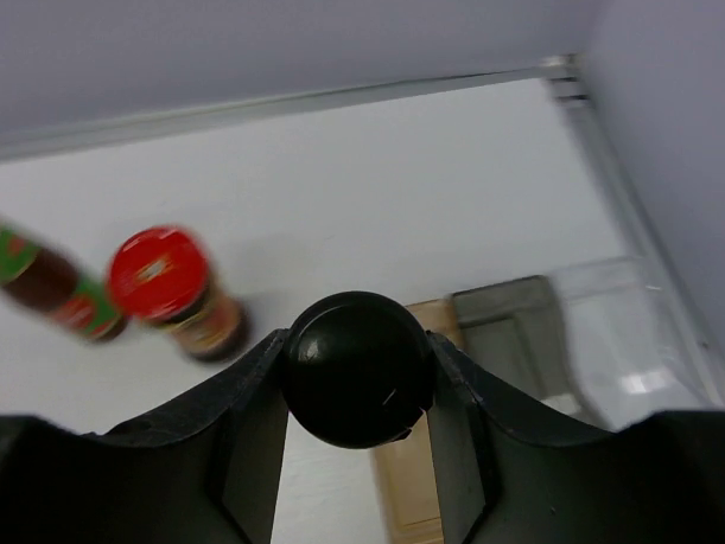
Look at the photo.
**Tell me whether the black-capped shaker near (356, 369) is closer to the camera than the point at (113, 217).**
Yes.

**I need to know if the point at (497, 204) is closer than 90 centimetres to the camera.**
Yes.

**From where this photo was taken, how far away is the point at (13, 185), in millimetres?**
494 millimetres.

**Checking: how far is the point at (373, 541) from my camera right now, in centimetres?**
34.3 centimetres.

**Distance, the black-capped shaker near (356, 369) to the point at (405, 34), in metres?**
0.477 metres.

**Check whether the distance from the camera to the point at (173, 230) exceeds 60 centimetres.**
No.

